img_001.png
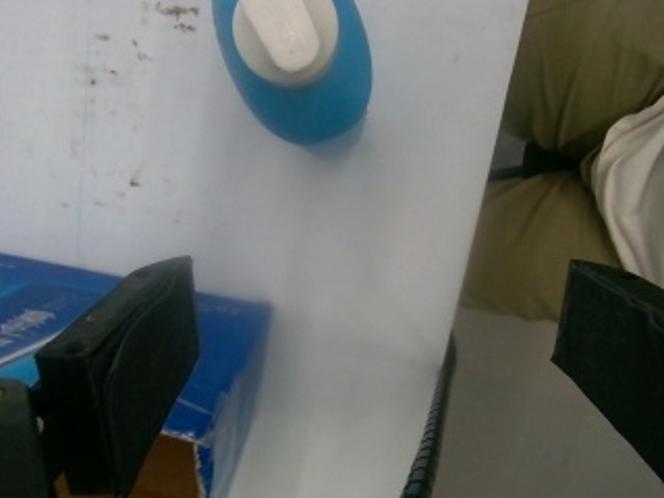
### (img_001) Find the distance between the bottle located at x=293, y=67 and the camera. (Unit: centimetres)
About 13.1 centimetres

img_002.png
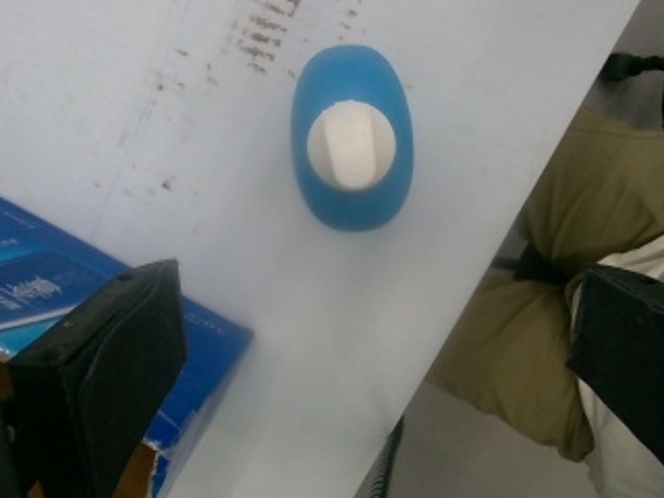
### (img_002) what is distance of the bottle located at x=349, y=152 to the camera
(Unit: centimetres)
About 15.6 centimetres

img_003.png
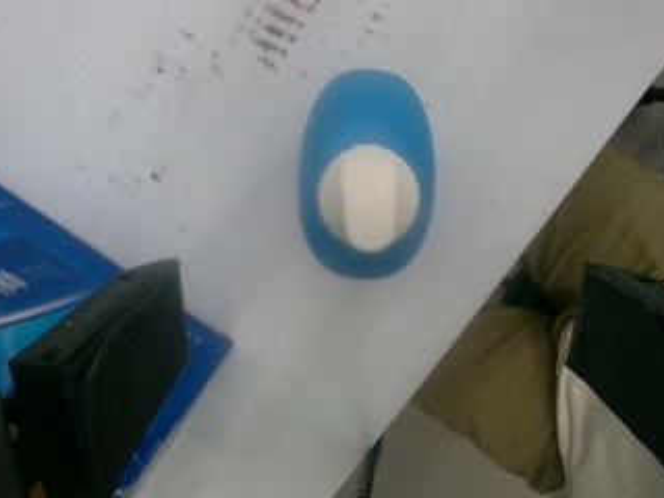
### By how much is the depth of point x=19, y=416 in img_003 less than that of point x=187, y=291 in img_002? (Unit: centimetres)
30.9 centimetres

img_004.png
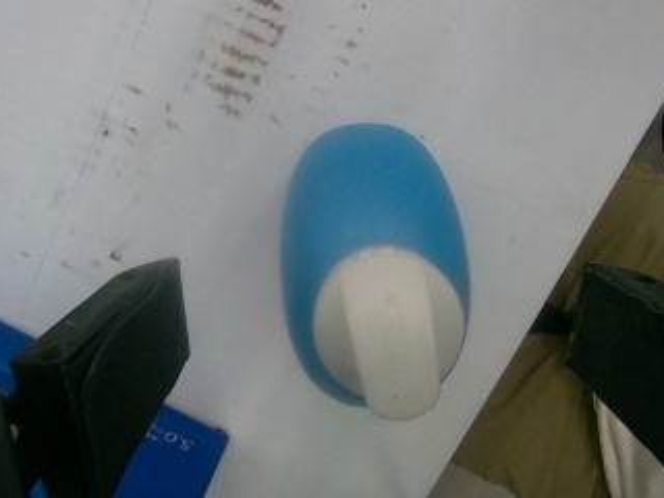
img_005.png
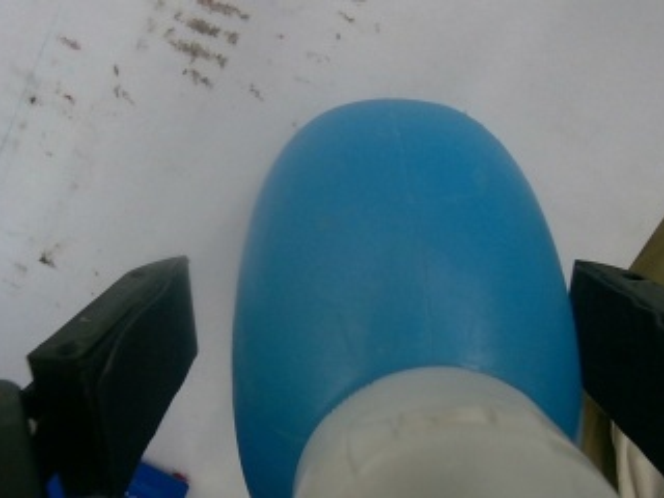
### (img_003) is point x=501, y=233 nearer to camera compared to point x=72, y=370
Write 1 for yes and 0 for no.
0

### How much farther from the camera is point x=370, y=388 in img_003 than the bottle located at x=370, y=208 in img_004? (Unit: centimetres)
24.7 centimetres

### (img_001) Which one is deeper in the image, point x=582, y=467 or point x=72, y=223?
Point x=582, y=467

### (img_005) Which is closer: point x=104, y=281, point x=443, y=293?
Point x=443, y=293

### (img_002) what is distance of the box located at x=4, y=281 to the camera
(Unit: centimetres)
About 26.1 centimetres

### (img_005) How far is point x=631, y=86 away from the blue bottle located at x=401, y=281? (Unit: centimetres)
About 20.5 centimetres

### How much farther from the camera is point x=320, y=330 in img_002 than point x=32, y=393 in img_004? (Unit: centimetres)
30.9 centimetres

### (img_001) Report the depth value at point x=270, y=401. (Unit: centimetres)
About 36.6 centimetres

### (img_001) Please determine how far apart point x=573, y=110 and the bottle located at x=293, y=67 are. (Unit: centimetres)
About 41.5 centimetres

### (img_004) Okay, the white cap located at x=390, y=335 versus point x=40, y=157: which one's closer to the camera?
The white cap located at x=390, y=335

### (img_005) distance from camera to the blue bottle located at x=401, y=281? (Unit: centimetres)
About 7.6 centimetres

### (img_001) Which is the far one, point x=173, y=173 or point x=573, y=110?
Point x=573, y=110

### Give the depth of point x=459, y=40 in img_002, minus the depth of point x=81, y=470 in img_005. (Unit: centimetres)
26.8 centimetres

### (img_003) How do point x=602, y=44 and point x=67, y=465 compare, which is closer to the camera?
Point x=67, y=465

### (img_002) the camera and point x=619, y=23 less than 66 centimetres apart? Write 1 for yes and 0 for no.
1

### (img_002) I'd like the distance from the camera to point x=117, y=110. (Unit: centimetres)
About 35.4 centimetres

